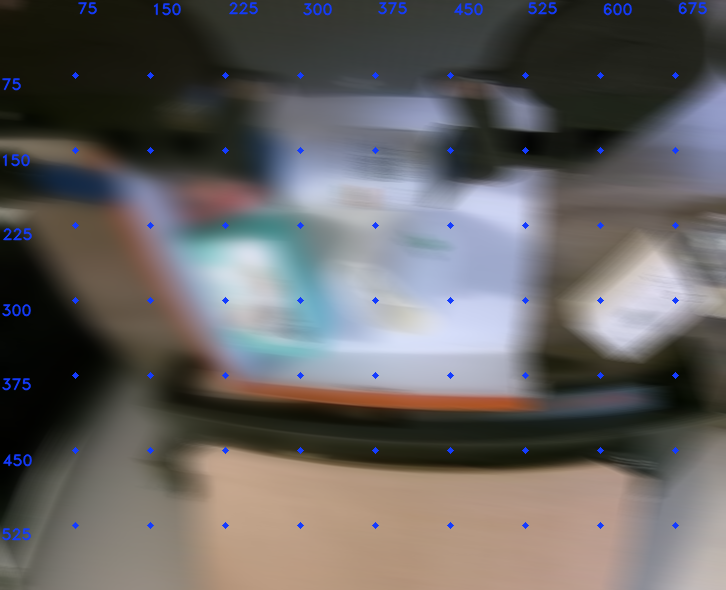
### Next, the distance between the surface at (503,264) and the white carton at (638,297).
roughly 0.090 m

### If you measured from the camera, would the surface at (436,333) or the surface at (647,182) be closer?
the surface at (647,182)

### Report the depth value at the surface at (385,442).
roughly 0.238 m

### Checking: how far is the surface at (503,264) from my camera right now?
roughly 0.214 m

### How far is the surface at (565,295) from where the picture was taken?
roughly 0.220 m

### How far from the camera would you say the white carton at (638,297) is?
roughly 0.178 m

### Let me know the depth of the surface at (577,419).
roughly 0.205 m

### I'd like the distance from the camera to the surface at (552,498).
roughly 0.206 m

